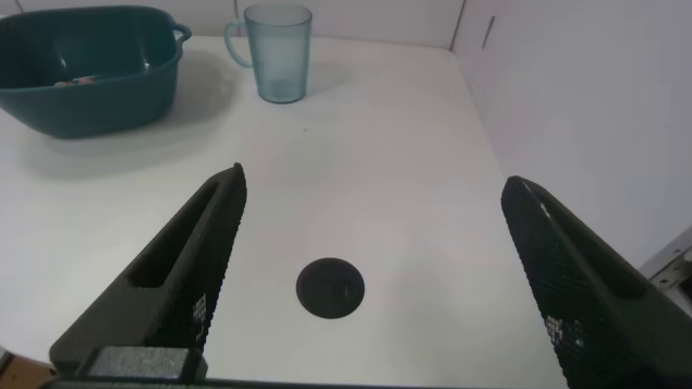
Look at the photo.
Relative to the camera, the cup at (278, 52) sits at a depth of 43.8 centimeters.
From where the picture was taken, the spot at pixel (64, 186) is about 35.8 centimeters away.
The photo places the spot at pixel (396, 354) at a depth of 26.6 centimeters.
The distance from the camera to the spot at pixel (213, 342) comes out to 26.2 centimeters.
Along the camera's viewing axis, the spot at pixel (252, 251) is 32.1 centimeters out.
